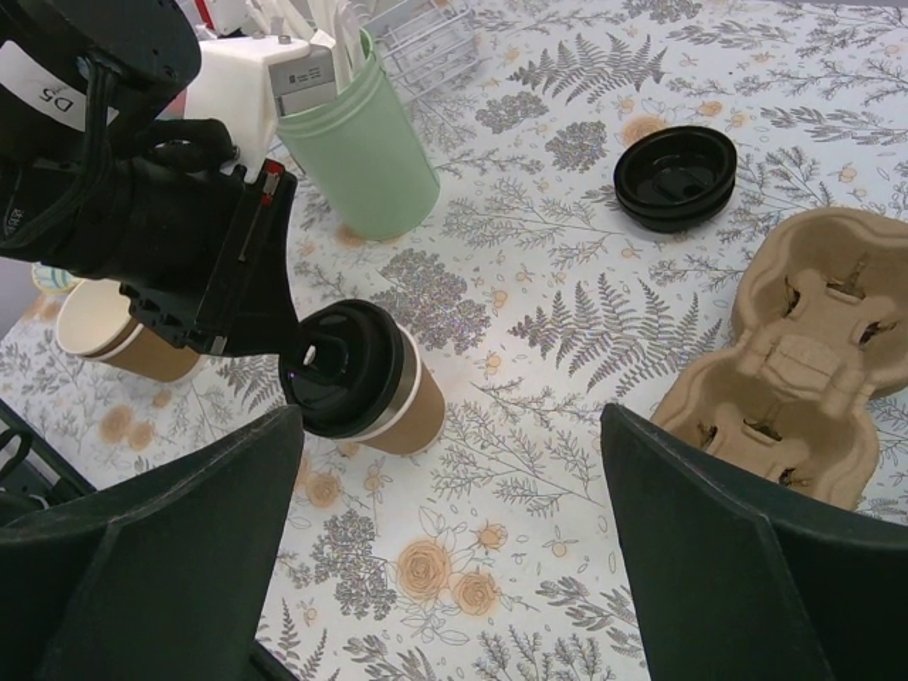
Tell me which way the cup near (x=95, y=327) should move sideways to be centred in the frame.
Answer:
right
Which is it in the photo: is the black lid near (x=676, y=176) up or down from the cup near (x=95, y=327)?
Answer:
up
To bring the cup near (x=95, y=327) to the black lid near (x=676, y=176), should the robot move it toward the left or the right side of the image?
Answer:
right
